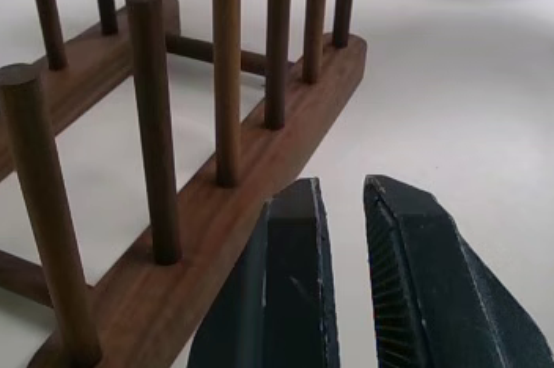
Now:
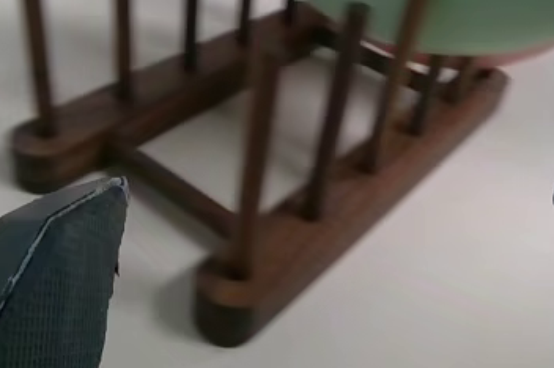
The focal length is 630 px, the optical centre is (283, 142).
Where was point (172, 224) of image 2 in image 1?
[1, 310]
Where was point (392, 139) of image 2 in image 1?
[248, 140]
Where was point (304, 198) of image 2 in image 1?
[153, 241]
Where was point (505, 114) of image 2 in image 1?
[367, 81]
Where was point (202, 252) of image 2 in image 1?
[42, 337]
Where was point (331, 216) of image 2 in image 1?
[191, 251]
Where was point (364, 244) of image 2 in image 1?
hidden
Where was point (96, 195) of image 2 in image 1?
on the gripper
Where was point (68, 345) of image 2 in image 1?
on the gripper
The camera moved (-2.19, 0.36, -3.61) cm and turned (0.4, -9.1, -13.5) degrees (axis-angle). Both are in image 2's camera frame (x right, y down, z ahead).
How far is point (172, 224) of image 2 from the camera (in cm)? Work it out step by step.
In image 1: (1, 310)
Lens distortion: small
Corrected for the turn = (1, 310) rotated by (-0.4, 9.1, 13.5) degrees = (84, 249)
Disparity in x = 84 - 172 = -88 px
Pixels from centre = 84 - 283 = -199 px
Depth = (focal length * move right - pixels from centre * move ahead) / disparity = (630 * (-2.19) - (-199) * (-3.61)) / (-88) = (-1379.7 - 718.39) / (-88) = -2098.09 / (-88) = 23.8 cm
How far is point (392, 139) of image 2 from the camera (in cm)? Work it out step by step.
In image 1: (248, 140)
Lens distortion: small
Corrected for the turn = (248, 140) rotated by (-0.4, 9.1, 13.5) degrees = (348, 148)
Disparity in x = 348 - 392 = -44 px
Pixels from centre = 348 - 283 = 65 px
Depth = (focal length * move right - pixels from centre * move ahead) / disparity = (630 * (-2.19) - 65 * (-3.61)) / (-44) = (-1379.7 - (-234.65)) / (-44) = -1145.05 / (-44) = 26.0 cm
